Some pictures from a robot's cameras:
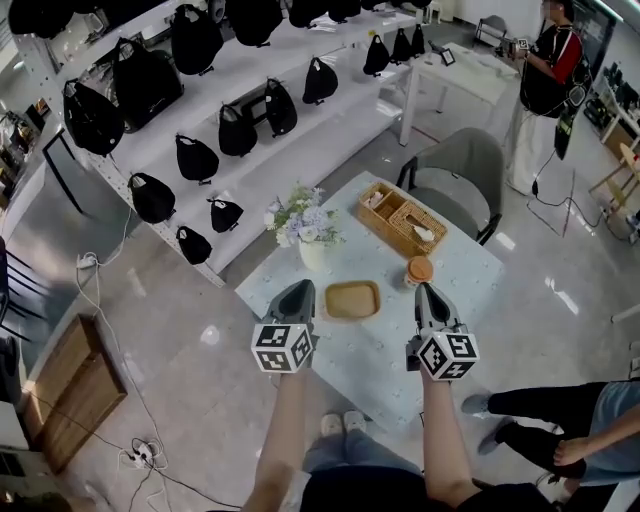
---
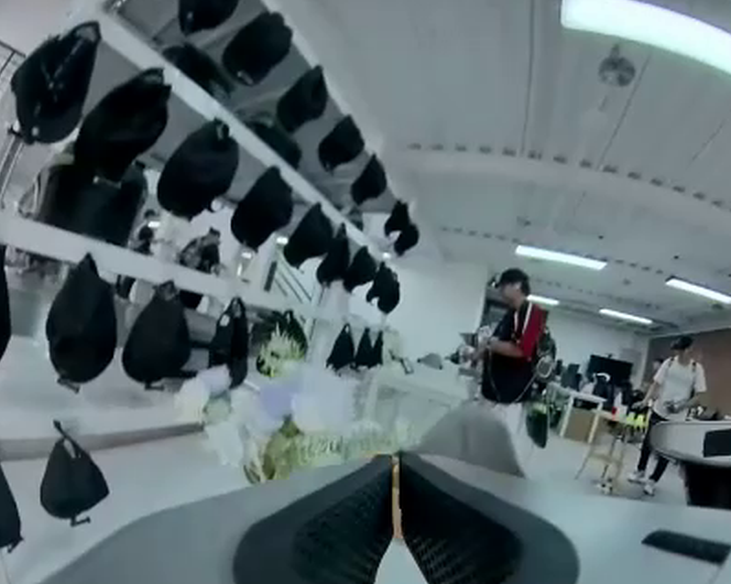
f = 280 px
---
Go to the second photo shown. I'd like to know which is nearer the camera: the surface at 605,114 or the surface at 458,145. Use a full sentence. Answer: For the surface at 605,114 versus the surface at 458,145, closer to the camera is the surface at 605,114.
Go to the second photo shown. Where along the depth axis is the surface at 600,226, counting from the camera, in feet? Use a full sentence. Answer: The estimated depth of the surface at 600,226 from the camera is 8.9 feet.
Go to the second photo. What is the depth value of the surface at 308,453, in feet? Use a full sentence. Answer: Seen from the camera, the surface at 308,453 lies at a depth of 0.7 feet.
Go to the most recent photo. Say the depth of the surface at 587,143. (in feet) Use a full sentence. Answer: The distance from the camera to the surface at 587,143 is 5.8 feet.
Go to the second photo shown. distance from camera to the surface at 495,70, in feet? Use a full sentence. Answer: The surface at 495,70 has a depth from the camera of 5.1 feet.
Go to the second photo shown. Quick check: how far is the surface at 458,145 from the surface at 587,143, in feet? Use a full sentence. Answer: The Euclidean distance from the surface at 458,145 to the surface at 587,143 measures 3.8 feet.
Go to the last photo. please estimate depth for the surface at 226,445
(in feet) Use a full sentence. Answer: From the lens, the surface at 226,445 is about 0.6 feet away.
